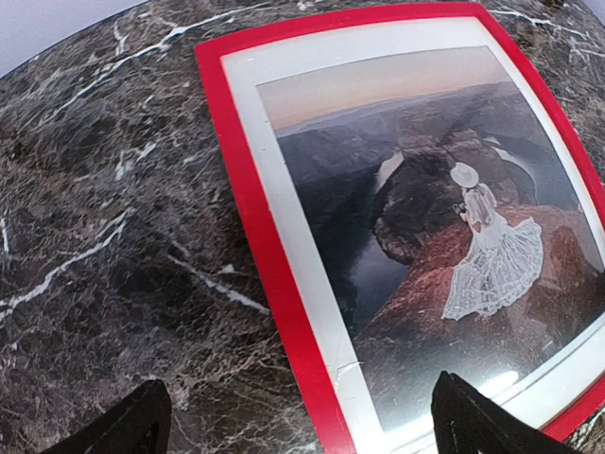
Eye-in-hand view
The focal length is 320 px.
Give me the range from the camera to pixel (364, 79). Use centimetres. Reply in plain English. From the viewpoint of this photo, pixel (364, 79) is 26.3 centimetres away.
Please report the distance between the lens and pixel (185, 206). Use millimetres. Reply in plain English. Pixel (185, 206) has a depth from the camera of 234 millimetres.
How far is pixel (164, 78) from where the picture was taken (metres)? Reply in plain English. From the lens, pixel (164, 78) is about 0.268 metres away.
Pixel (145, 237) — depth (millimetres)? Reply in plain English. Seen from the camera, pixel (145, 237) lies at a depth of 228 millimetres.
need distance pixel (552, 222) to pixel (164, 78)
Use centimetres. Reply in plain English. Between pixel (552, 222) and pixel (164, 78), the distance is 38.4 centimetres.
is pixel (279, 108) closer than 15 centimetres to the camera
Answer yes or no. no
